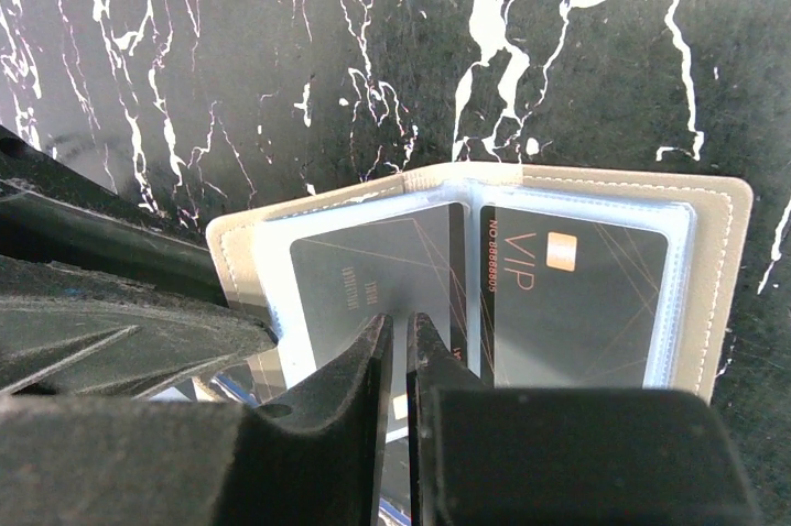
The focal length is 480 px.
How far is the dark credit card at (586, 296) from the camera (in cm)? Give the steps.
Real span ~ 5.3 cm
Endpoints: (482, 295), (658, 297)
Span in the image = sqrt((658 - 482)**2 + (297 - 295)**2) = 176 px
Depth = focal length * real span / span in the image = 480 * 5.3 / 176 = 14.5 cm
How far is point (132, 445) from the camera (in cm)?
3.1
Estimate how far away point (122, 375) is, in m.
0.140
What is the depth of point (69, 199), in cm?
12.9
